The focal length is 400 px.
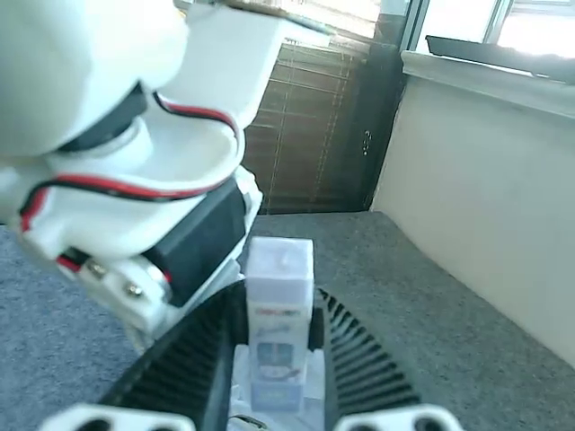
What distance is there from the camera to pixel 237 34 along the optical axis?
0.129 m

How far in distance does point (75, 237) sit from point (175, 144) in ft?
0.114

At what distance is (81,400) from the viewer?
0.954 feet

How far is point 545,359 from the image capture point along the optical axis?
0.461m

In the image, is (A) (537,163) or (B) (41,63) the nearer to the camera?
(B) (41,63)

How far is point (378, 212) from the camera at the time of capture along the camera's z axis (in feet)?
2.532

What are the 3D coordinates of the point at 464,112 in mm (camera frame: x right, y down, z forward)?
(228, -142, 561)

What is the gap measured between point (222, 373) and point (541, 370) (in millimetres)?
467

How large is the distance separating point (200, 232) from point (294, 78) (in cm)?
54.0

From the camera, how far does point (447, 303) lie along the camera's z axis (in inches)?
20.82

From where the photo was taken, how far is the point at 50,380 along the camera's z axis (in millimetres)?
300

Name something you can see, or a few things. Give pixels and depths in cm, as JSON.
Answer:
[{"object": "pale lavender eraser box", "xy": [278, 286], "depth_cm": 10.8}]

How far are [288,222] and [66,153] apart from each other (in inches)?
21.82

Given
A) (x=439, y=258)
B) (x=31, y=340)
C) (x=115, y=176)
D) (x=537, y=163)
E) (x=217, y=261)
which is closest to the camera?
(x=115, y=176)

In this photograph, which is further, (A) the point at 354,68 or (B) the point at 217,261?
(A) the point at 354,68

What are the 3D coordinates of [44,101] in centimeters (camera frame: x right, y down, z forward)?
(-4.8, -2.1, 7.6)

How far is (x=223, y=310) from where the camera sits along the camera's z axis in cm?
11.1

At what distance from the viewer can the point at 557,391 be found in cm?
41.3
